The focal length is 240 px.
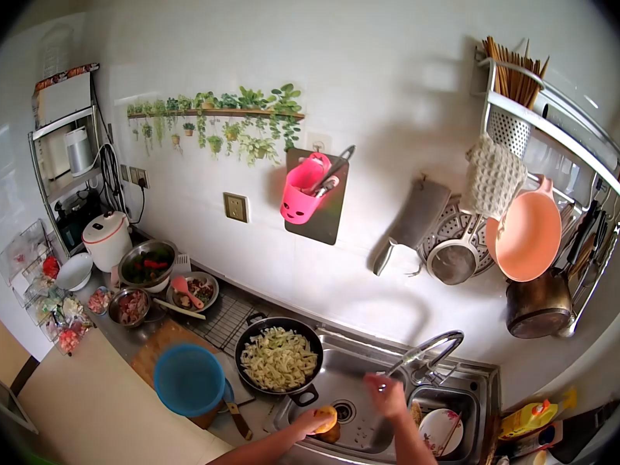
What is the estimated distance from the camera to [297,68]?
0.434 meters

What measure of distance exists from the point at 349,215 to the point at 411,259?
0.639 ft

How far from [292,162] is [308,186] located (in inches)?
3.29

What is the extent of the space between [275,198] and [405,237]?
1.132 ft

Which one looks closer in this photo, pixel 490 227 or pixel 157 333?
pixel 490 227

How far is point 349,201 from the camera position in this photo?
0.549 meters

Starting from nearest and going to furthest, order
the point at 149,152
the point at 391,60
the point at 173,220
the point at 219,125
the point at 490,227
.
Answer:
the point at 490,227 < the point at 391,60 < the point at 219,125 < the point at 149,152 < the point at 173,220

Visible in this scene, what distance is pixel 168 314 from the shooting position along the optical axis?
76.1 cm

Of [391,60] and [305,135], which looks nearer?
[391,60]

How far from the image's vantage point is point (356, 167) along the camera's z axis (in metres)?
0.506

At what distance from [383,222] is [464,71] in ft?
1.297

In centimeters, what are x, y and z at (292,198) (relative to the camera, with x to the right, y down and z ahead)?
(-3.8, -7.2, 51.0)

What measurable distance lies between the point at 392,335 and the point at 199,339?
2.159 feet

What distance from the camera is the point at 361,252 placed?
0.616 meters

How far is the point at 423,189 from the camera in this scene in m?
0.453

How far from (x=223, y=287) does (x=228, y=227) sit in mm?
288

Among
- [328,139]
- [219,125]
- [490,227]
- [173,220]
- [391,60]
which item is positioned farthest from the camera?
[173,220]

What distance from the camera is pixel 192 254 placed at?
0.923m

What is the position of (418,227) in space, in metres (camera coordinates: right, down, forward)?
(0.245, -0.012, 0.502)

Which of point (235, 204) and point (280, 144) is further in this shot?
point (235, 204)

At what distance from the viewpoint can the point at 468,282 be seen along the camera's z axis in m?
0.515

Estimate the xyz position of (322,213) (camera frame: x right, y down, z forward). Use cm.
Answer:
(3.1, -4.6, 58.1)

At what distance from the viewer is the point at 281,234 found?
683 mm
